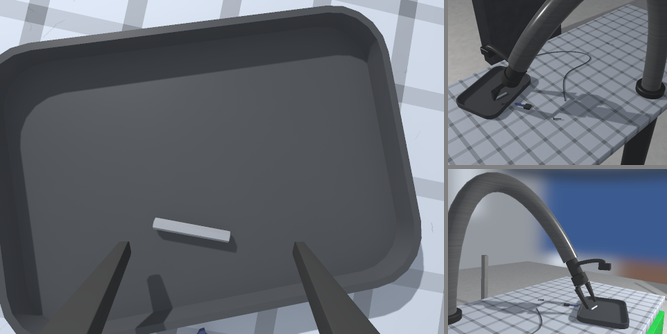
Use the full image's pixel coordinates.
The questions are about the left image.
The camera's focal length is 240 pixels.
alignment move for the driver bit? Answer in cm.
=> 1.2 centimetres to the left and 0.2 centimetres up
Along the approach direction, how far must the gripper still advance to reach the driver bit? Answer in cm.
=> 1.1 centimetres
